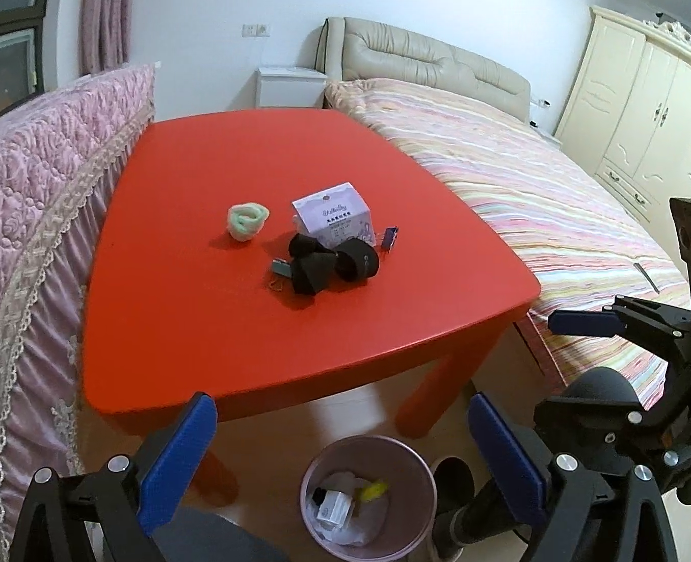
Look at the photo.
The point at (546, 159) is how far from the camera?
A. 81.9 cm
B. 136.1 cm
B.
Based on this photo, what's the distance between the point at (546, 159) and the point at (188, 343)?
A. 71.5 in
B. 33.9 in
A.
